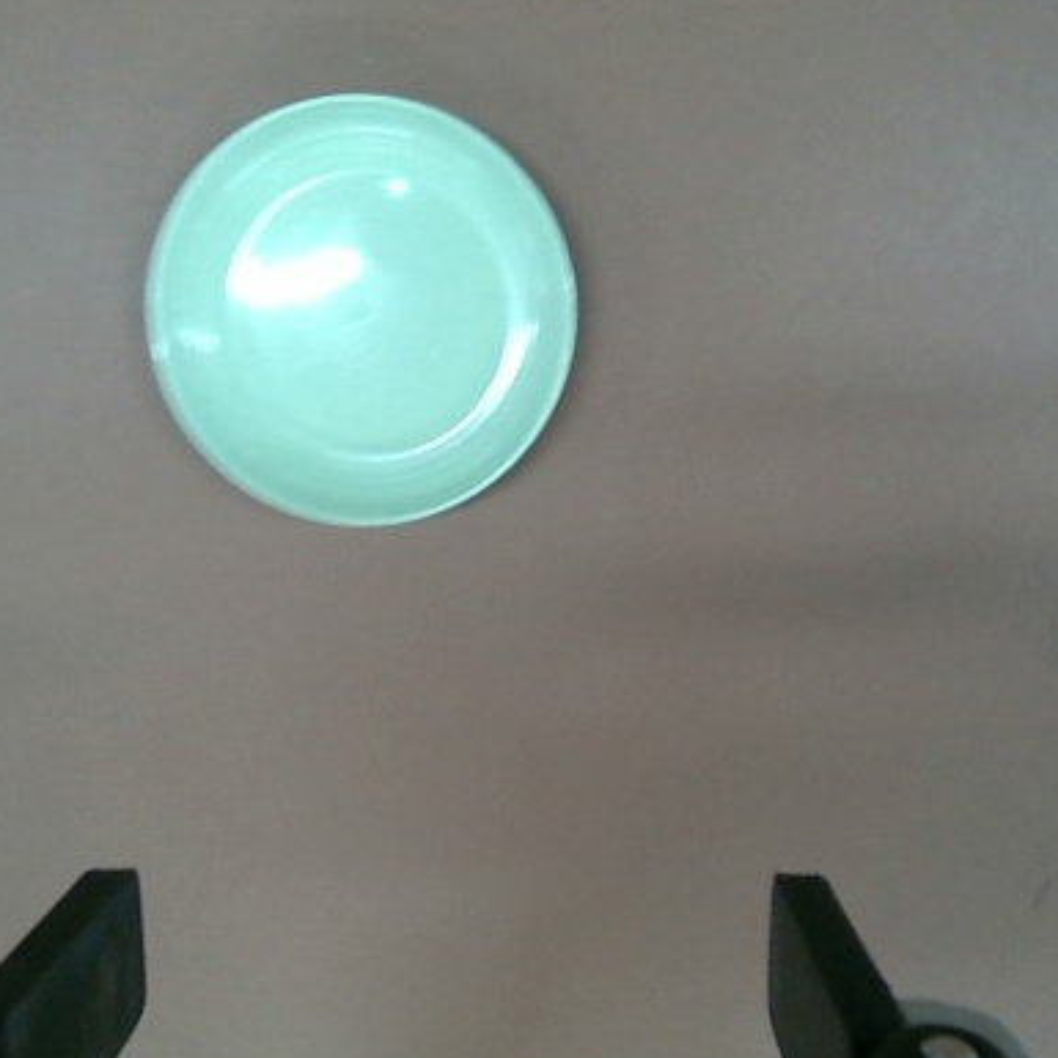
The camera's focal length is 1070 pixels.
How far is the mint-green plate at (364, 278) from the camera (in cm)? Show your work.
Physical span ≈ 20.1 cm
Edge pixels: (147, 310), (575, 310)
Apparent span = 575 − 147 = 428 px
Depth = focal length × physical span ÷ apparent span = 1070 × 20.1 ÷ 428 = 50.2 cm
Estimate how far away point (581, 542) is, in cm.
55.0
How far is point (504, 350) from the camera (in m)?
0.52
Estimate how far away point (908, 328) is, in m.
0.53
